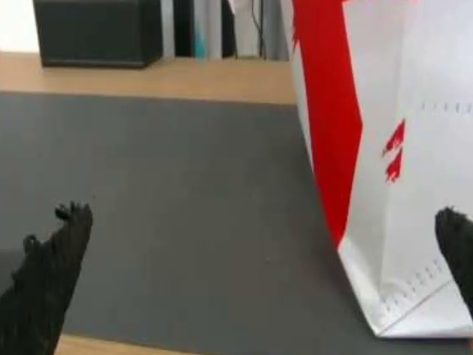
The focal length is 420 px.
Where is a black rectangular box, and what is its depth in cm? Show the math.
Position in the image: (87, 27)
Edges: (37, 28), (161, 28)
Size in the image = 161 - 37 = 124 px
Real size ≈ 22.4 cm
Distance from the camera = focal length × real size / size in the image = 420 × 22.4 / 124 = 75.9 cm
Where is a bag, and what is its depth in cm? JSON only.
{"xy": [467, 40], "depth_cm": 18.7}
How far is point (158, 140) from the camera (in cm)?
47.2
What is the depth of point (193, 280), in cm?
27.6
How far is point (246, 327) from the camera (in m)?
0.242
